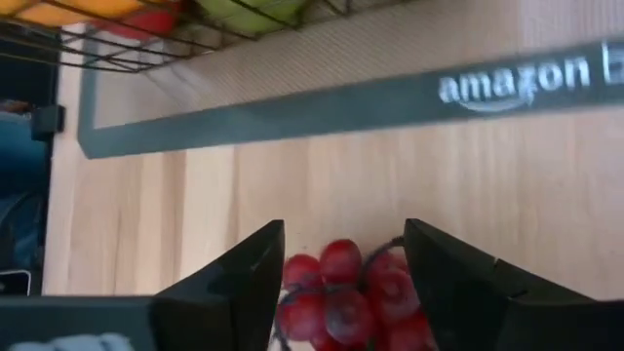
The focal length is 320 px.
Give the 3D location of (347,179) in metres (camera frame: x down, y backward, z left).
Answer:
(0.001, -0.156, -0.017)

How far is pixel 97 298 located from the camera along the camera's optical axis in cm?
3.5

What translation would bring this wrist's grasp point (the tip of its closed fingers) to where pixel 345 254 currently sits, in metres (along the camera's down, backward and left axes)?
(0.012, -0.016, -0.002)

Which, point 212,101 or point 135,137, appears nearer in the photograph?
point 212,101

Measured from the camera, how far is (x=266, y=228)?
95 millimetres

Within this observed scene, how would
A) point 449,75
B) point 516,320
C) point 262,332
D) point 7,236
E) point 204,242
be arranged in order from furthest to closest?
1. point 7,236
2. point 204,242
3. point 449,75
4. point 262,332
5. point 516,320

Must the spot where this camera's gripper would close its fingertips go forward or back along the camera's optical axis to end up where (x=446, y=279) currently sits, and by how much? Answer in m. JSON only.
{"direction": "back", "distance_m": 0.031}

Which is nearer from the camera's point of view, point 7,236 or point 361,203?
point 361,203

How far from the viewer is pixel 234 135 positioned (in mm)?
192

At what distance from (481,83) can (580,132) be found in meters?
0.04

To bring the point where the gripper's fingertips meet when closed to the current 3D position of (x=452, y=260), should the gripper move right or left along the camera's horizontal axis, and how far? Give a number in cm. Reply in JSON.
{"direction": "right", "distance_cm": 2.3}

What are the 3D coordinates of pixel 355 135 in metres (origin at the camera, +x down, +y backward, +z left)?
(-0.021, -0.156, -0.021)

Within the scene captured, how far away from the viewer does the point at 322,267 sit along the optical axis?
127mm

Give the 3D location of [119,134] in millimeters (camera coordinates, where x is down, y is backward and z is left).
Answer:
(-35, -249, 154)

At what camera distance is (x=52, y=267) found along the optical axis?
0.28 meters

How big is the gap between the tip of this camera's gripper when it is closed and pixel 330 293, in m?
0.03

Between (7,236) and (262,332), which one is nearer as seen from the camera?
(262,332)

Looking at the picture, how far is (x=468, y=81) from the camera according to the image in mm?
134

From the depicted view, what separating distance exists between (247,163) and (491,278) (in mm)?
146

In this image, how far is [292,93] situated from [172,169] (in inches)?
4.08

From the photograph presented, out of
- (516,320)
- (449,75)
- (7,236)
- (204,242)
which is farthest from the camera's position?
(7,236)

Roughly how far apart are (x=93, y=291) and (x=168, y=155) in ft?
0.44

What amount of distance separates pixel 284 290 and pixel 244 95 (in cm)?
11.8

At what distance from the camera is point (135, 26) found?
177 mm

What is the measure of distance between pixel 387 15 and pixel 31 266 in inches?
14.07

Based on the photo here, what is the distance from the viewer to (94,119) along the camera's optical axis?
0.27 meters

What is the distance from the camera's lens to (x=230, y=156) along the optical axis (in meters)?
0.19
